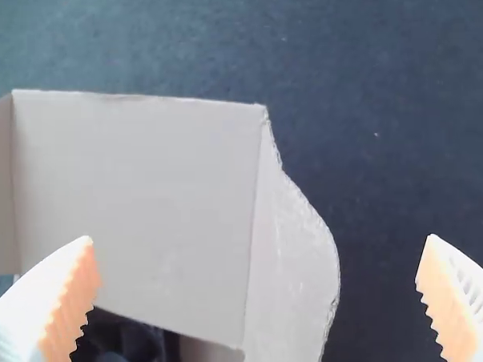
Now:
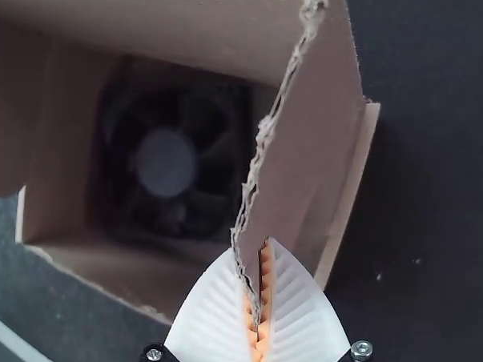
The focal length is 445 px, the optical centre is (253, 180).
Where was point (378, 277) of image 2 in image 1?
out of view
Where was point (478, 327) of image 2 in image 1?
out of view
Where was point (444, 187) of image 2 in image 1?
out of view
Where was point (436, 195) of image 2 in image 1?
out of view
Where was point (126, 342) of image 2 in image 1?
out of view
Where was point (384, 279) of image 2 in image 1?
out of view
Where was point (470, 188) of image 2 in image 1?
out of view
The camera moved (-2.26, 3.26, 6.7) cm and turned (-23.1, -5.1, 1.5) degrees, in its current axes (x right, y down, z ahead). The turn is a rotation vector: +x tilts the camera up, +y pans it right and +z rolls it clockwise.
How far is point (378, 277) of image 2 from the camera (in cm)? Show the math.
Same point in image 1: out of view, so can't triangulate
Depth by eye: about 26.2 cm
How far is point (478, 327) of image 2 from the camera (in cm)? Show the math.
Same point in image 1: out of view, so can't triangulate
Depth by eye: about 24.5 cm
